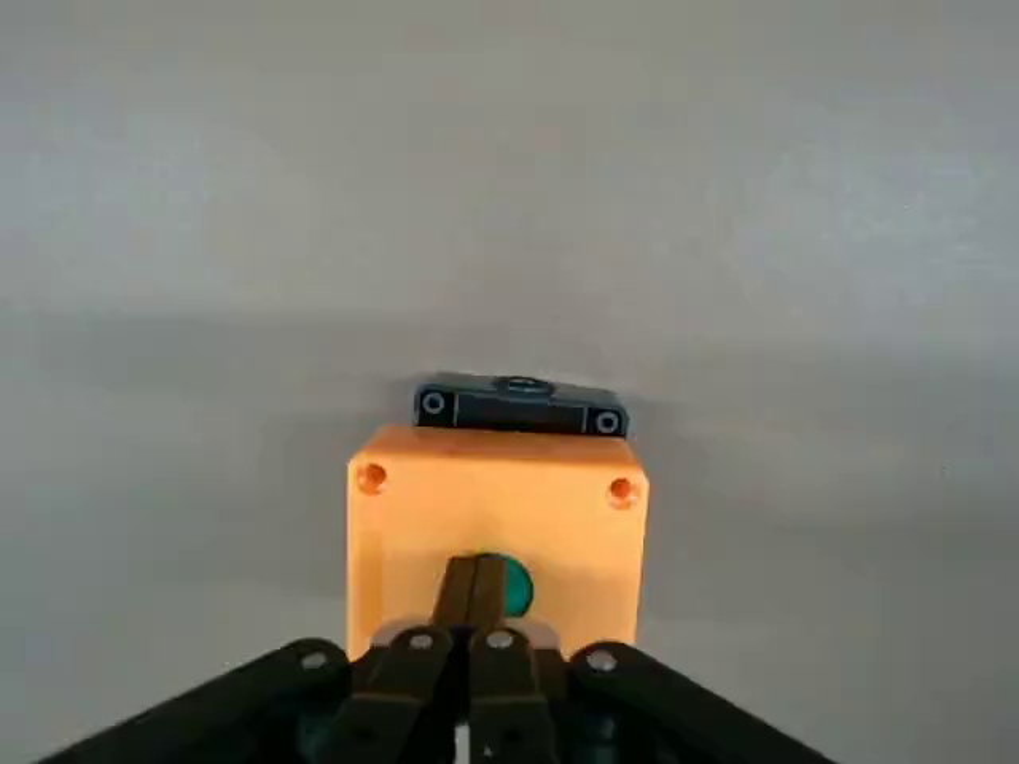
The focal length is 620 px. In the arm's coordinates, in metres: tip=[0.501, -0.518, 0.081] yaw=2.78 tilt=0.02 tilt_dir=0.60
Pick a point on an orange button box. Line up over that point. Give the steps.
Orange button box: at (495, 535)
Spot straight below the gripper: (497, 492)
Gap right in the picture ≈ 0.004 m
Gap up in the picture ≈ 0.013 m (as if seen from straight overhead; perspective puts the point's pixel below the landing spot)
Picture right, in the arm's axes = (cos(yaw), sin(yaw)) = (cos(2.78), sin(2.78)) = (-0.935, 0.354)
Picture up, in the arm's axes = (-sin(yaw), cos(yaw)) = (-0.354, -0.935)
Move = gap right × picture right + gap up × picture up = 0.004 × (-0.935, 0.354) + 0.013 × (-0.354, -0.935) = (-0.008, -0.011) m
New position = tip + move = (0.501, -0.518) + (-0.008, -0.011) = (0.493, -0.529) m
Distance to move = √((-0.008)² + (-0.011)²) = 0.014 m
Lined up before moving (within 0.02 m)? 0.014 < 0.02, so yes
